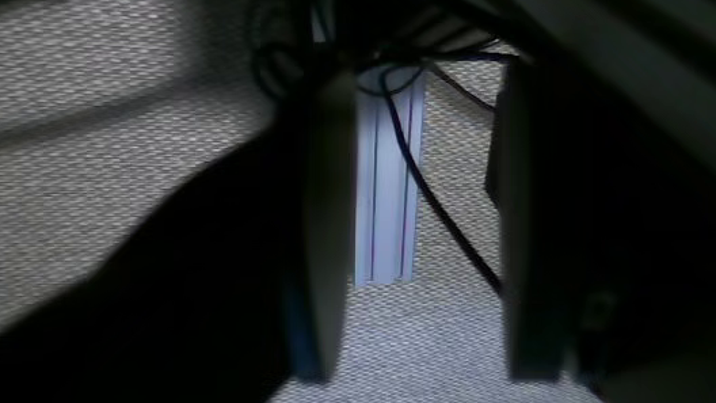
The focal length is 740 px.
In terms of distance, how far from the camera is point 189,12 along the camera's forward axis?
63.9 centimetres

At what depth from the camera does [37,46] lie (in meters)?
0.64

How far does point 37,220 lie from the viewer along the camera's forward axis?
28.05 inches

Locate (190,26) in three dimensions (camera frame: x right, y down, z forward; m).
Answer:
(-0.139, -0.149, 0.644)

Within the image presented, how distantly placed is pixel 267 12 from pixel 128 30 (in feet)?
0.38

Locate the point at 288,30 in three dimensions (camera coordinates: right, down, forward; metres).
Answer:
(-0.059, -0.151, 0.656)

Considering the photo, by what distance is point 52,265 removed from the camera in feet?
2.42

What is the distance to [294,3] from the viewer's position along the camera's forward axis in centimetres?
64.6

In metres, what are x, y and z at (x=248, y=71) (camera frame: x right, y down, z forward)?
(-0.095, -0.117, 0.671)

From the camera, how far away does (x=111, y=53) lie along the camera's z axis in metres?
0.65

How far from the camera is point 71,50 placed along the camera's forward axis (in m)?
0.64

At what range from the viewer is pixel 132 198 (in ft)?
2.35

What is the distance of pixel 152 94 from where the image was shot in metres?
0.67
